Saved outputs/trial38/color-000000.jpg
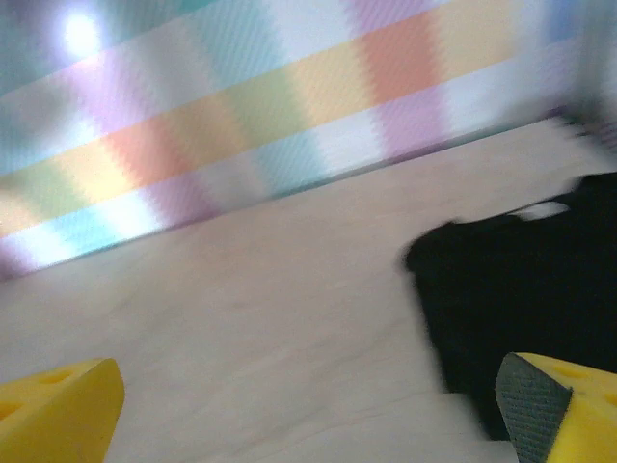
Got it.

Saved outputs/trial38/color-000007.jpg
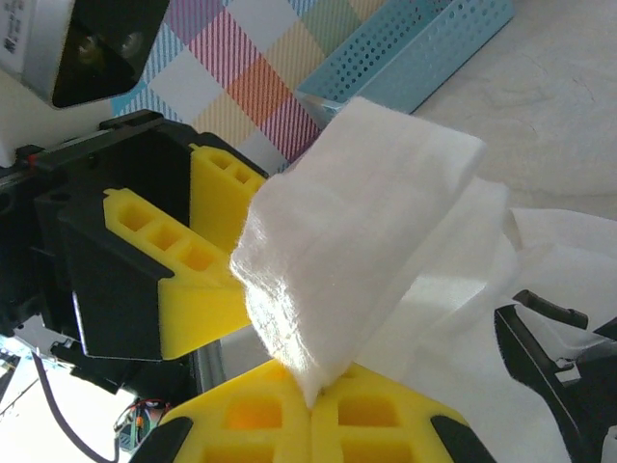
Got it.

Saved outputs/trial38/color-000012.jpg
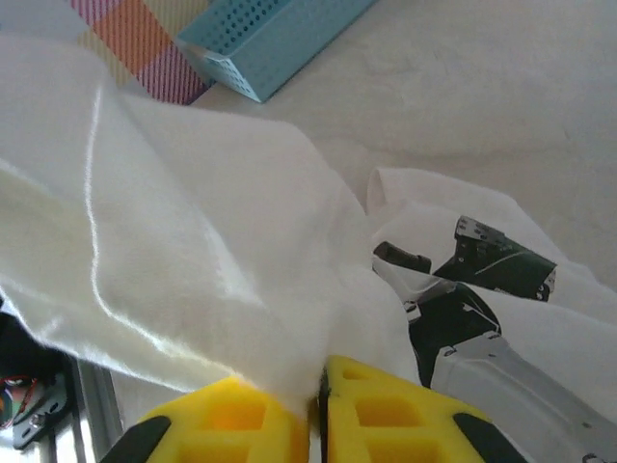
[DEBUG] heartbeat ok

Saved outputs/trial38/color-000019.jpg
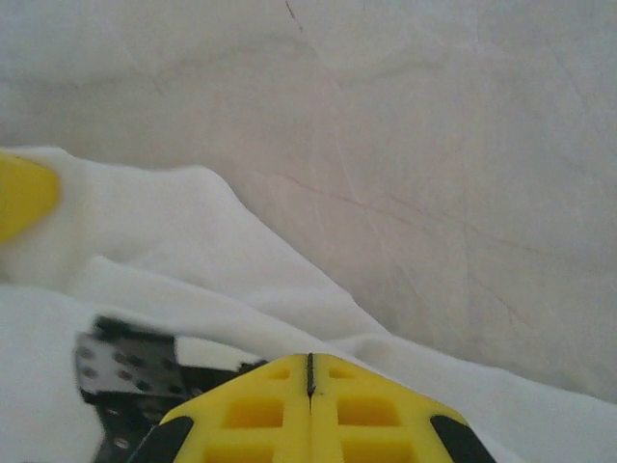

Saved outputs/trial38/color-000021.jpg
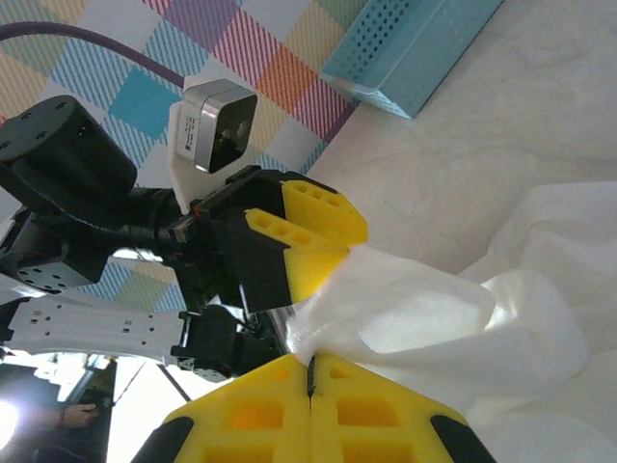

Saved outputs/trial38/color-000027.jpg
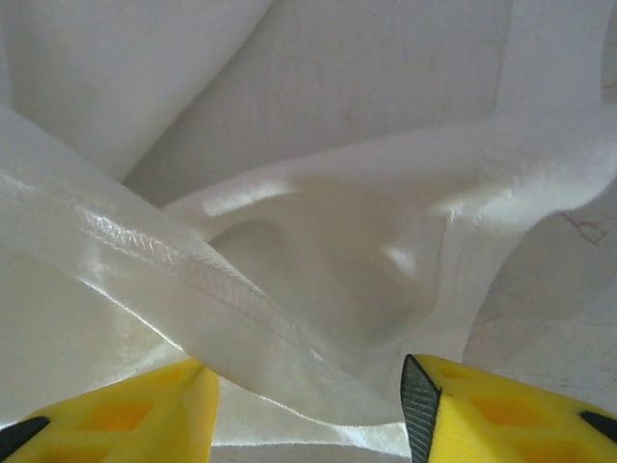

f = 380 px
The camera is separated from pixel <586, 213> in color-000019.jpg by 13 cm.
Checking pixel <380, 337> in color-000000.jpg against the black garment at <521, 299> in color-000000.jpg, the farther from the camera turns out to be pixel <380, 337> in color-000000.jpg.
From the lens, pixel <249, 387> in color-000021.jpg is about 7 cm away.
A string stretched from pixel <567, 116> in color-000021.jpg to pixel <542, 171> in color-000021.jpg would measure 6 cm.
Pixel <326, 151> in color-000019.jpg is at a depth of 15 cm.
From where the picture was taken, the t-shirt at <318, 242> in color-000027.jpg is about 10 cm away.
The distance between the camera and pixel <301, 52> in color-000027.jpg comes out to 9 cm.
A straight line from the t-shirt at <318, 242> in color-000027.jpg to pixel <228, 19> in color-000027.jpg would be 6 cm long.
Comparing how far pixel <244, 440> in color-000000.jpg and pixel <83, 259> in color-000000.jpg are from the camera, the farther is pixel <83, 259> in color-000000.jpg.
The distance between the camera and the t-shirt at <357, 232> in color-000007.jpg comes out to 8 cm.
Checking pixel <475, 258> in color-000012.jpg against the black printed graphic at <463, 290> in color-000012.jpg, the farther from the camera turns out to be pixel <475, 258> in color-000012.jpg.
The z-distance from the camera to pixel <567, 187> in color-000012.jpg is 28 cm.
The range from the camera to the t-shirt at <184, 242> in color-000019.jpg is 14 cm.
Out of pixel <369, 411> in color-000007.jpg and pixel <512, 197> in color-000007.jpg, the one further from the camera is pixel <512, 197> in color-000007.jpg.
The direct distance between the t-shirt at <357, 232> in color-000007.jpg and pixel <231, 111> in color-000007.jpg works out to 64 cm.
